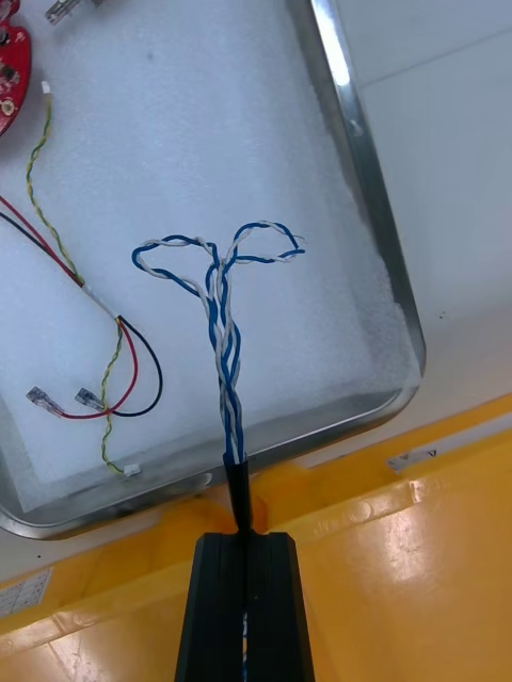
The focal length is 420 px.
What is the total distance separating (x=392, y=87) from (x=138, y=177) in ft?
0.482

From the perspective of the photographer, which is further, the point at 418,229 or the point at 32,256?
the point at 418,229

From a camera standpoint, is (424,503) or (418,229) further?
(424,503)

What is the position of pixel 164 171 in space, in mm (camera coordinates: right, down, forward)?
(-44, -90, 222)

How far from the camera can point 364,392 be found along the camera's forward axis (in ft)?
0.796

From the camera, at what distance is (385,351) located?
23.6 cm

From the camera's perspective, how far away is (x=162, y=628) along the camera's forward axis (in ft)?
0.933

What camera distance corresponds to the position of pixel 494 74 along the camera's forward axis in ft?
0.762

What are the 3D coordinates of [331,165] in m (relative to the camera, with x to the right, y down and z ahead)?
(0.045, -0.095, 0.226)

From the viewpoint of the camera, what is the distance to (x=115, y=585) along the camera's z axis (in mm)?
207

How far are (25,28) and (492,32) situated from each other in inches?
9.58

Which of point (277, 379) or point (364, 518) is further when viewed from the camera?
point (277, 379)

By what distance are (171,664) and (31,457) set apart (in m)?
0.180

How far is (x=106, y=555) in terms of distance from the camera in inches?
10.05

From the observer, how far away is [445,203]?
24.5 cm

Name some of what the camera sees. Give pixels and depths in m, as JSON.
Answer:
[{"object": "white liner", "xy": [212, 140], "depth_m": 0.221}]

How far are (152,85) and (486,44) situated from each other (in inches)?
7.23

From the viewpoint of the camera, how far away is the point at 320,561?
28.5 cm
